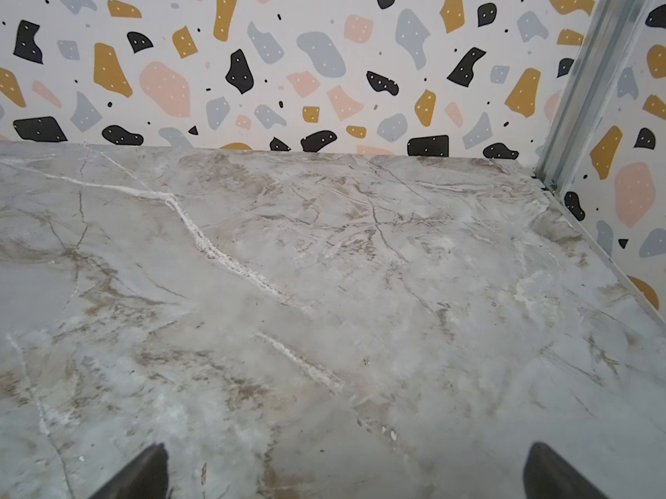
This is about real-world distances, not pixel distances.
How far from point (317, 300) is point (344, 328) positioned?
3.1cm

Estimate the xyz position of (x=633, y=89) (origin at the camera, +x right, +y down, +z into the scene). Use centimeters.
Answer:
(30.3, -15.2, 35.5)

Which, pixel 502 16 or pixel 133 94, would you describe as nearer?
pixel 502 16

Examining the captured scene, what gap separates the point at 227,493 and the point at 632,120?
0.462 metres

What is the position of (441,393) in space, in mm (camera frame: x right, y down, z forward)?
(66, 81, 214)

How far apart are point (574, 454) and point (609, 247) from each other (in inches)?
11.12

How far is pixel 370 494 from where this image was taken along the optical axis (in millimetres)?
173

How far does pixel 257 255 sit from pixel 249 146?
0.221 metres

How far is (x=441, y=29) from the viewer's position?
0.395 meters

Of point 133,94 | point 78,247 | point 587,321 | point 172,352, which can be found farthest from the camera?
point 133,94

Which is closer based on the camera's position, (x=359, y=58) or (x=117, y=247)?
(x=117, y=247)

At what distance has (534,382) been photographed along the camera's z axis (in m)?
0.220

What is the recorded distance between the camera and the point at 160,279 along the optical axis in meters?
0.282

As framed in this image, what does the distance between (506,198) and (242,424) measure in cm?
34.0

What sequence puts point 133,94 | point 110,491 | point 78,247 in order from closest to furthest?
point 110,491 < point 78,247 < point 133,94

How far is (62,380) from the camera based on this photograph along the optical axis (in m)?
0.216

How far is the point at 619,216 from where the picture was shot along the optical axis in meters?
0.374

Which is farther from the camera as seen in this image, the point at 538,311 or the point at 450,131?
the point at 450,131

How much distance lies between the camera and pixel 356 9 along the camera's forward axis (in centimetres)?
38.9

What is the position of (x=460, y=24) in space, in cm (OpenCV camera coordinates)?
(13.9, -22.8, 39.2)

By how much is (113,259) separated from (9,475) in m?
0.155

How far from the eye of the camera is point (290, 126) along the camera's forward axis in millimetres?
461

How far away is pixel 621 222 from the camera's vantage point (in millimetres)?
372
